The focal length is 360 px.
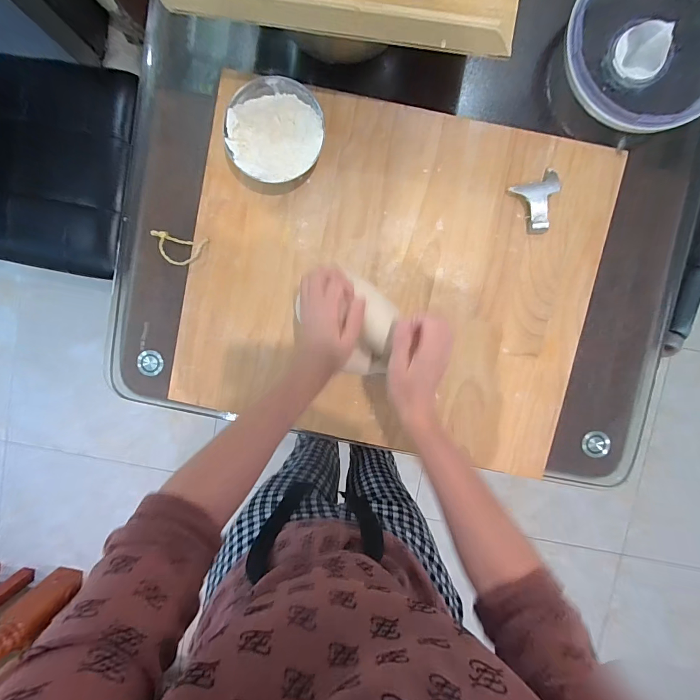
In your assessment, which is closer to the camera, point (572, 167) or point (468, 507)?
point (468, 507)

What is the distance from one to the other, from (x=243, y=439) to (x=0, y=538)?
1568mm

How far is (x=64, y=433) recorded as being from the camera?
131.1cm

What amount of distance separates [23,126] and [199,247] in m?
0.754

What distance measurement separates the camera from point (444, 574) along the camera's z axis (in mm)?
537

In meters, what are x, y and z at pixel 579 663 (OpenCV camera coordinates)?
(0.176, 0.241, 0.278)

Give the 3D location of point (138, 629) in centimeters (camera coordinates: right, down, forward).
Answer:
(-12.9, 17.1, 22.1)

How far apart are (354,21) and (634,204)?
1.663 feet

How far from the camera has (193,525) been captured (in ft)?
1.022

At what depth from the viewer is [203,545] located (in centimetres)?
31.2

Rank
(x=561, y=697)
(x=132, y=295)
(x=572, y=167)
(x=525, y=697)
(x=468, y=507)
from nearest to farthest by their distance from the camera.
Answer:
(x=525, y=697)
(x=561, y=697)
(x=468, y=507)
(x=572, y=167)
(x=132, y=295)

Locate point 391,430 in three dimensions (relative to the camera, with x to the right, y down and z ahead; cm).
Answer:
(6.5, 12.6, 56.7)

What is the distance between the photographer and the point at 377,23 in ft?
1.307

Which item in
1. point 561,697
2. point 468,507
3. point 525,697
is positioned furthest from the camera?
point 468,507

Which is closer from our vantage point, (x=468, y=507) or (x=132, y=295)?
(x=468, y=507)

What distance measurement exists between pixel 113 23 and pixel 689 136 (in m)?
1.662

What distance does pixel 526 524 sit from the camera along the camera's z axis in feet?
4.533

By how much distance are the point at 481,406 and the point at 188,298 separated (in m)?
0.490

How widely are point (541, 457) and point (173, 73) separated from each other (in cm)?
84.0

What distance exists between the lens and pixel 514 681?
0.219m

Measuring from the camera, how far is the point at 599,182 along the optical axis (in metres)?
0.537

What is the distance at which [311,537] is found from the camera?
0.454 metres
